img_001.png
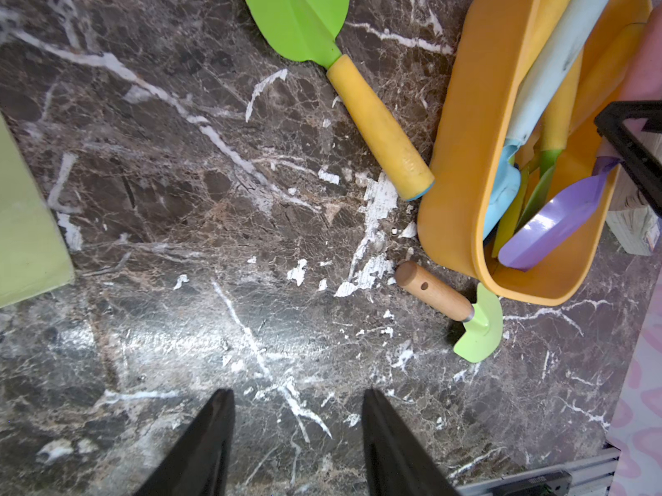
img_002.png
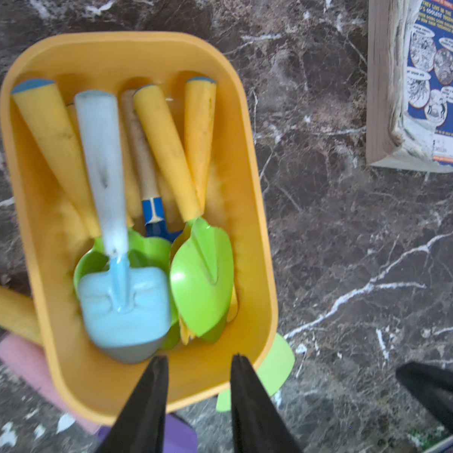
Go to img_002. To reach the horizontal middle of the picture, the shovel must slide right.
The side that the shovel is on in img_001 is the right.
